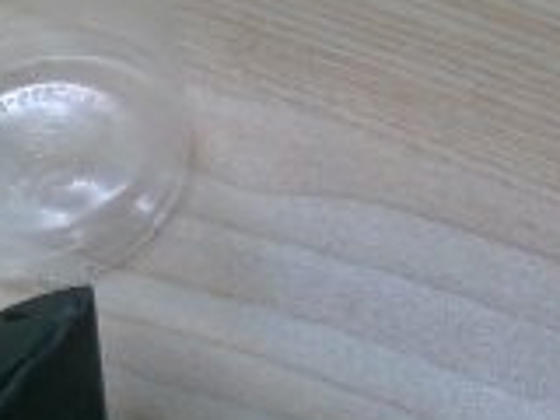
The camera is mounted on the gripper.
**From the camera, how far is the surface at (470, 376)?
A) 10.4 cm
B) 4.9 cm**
A)

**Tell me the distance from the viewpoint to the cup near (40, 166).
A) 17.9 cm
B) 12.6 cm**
B)

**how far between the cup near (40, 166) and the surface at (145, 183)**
1.7 cm.

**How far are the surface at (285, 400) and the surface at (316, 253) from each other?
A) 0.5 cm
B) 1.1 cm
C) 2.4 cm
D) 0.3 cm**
C)

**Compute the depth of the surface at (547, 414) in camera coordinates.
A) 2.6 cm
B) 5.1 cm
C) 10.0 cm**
C)

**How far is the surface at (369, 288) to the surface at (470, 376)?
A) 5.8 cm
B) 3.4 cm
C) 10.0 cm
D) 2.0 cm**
D)

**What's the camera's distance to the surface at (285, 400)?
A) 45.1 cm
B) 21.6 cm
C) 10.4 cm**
C)

